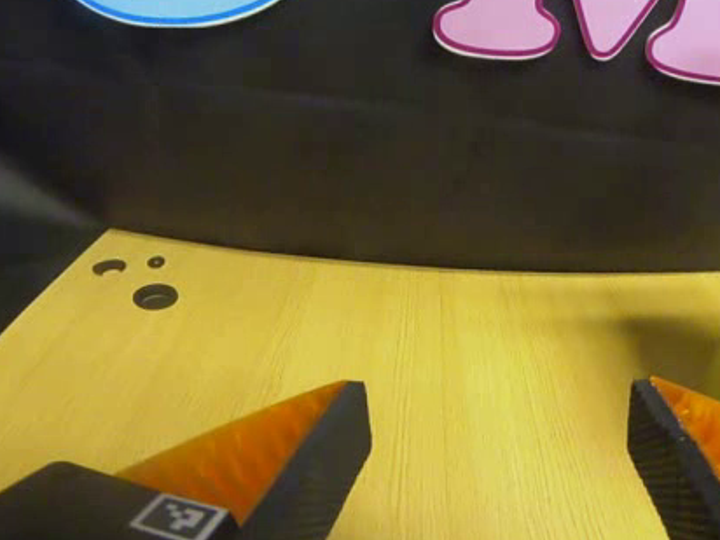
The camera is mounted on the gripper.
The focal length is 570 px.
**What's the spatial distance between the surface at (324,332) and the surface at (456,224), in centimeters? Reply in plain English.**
The 3D distance between the surface at (324,332) and the surface at (456,224) comes to 19.3 centimeters.

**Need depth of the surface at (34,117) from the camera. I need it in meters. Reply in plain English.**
In this image, the depth of the surface at (34,117) is roughly 0.533 meters.

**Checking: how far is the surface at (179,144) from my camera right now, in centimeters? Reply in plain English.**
The z-distance from the camera to the surface at (179,144) is 55.8 centimeters.

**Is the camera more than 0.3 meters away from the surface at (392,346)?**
yes

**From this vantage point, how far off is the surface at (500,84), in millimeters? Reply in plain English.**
The surface at (500,84) has a depth from the camera of 474 millimeters.

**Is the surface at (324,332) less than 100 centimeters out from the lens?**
yes

